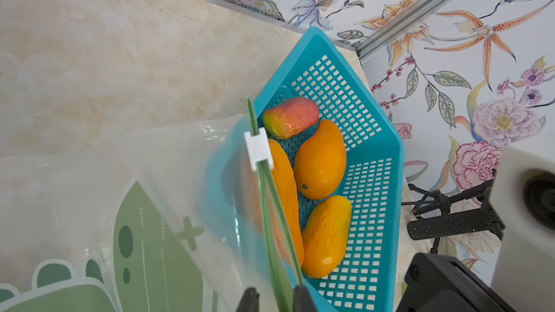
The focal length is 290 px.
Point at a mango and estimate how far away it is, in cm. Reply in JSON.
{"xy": [294, 115], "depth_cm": 43.7}
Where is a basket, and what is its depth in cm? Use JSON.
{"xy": [351, 294], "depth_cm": 35.9}
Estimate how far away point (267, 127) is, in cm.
43.2
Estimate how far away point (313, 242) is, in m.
0.381
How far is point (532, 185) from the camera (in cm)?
9.7
